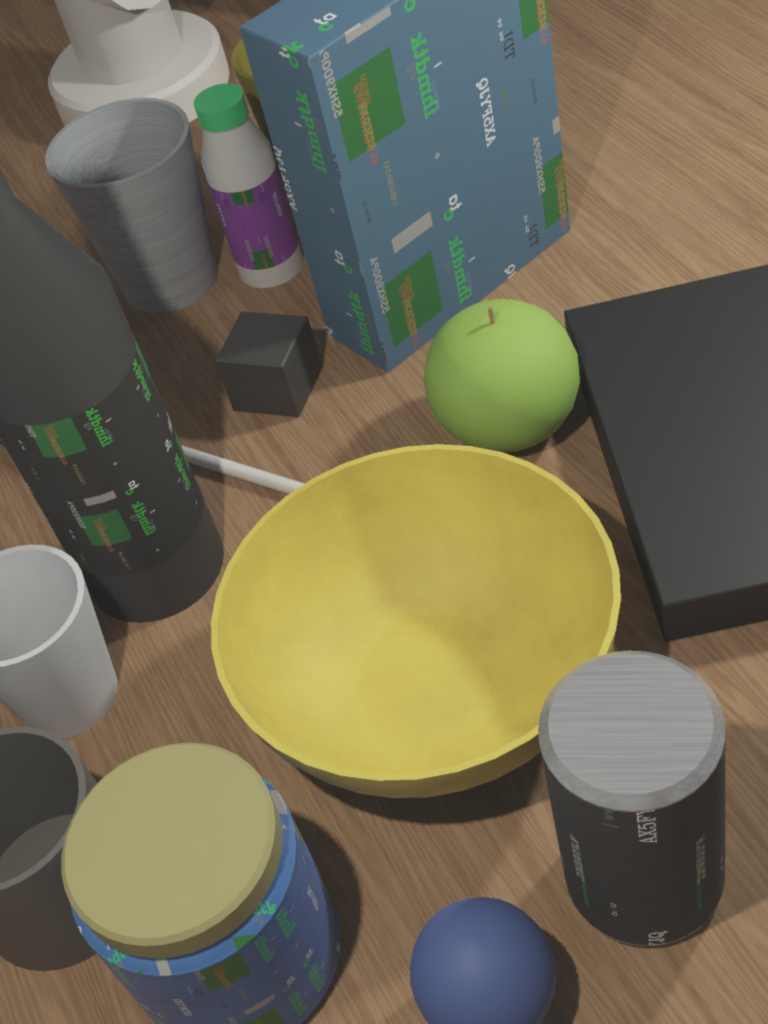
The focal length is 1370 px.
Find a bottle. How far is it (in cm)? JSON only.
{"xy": [246, 189], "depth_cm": 82.3}
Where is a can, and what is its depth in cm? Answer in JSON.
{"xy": [637, 794], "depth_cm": 46.9}
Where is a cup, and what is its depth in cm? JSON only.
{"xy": [143, 207], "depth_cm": 81.0}
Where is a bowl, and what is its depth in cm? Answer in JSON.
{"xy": [413, 617], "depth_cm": 68.3}
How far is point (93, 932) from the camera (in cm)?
50.0
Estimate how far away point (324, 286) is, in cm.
79.7
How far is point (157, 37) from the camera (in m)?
1.00
